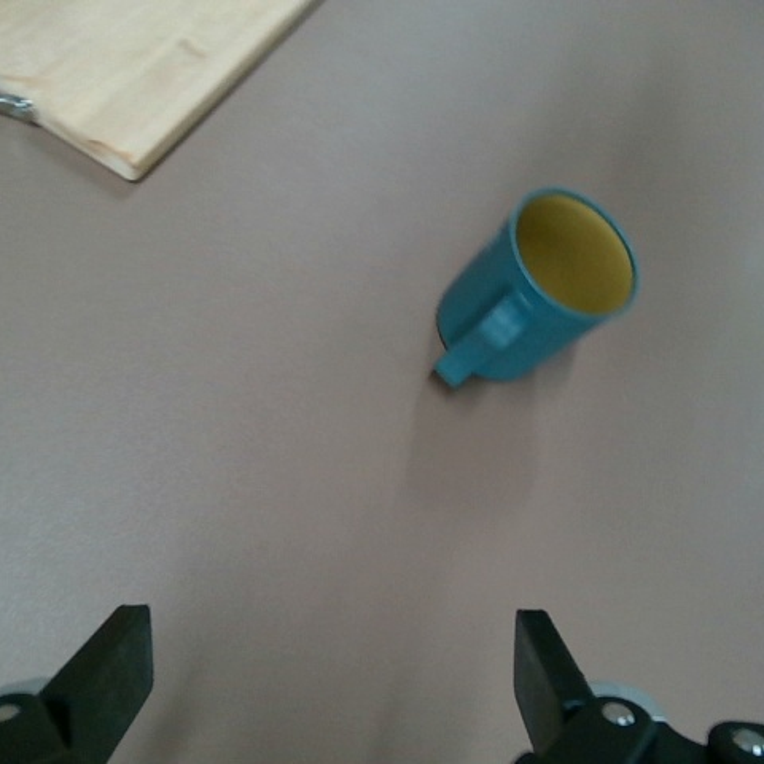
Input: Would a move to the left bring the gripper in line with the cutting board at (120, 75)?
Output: Yep.
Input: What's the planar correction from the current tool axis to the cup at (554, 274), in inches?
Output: Right: 4.7 inches, up: 4.4 inches.
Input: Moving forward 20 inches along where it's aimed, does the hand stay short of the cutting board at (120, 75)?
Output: Nope.
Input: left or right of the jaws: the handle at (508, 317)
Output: Right.
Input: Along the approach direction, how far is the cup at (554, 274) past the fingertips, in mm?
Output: Roughly 217 millimetres.
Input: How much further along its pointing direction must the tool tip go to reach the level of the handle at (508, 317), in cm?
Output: Roughly 15.4 centimetres.
